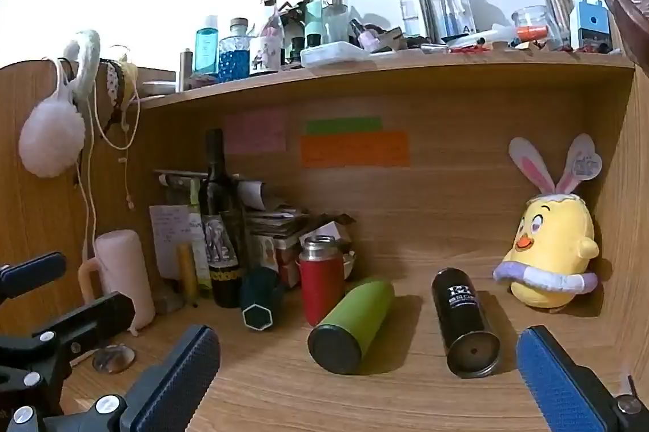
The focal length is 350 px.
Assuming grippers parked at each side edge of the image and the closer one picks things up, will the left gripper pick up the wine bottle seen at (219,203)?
yes
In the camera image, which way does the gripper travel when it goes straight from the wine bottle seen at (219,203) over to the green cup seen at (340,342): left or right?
right
